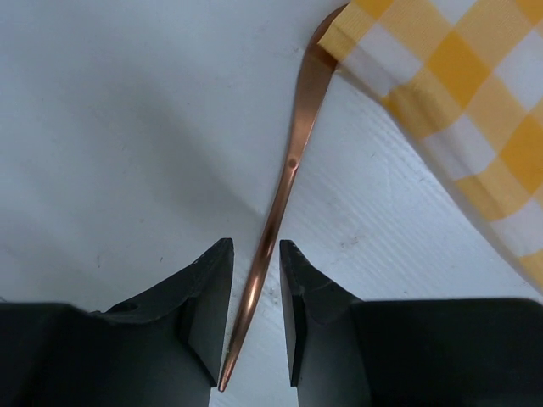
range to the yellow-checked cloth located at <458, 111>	5.3 inches.
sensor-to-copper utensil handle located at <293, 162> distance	6.3 inches.
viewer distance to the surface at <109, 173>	6.5 inches.
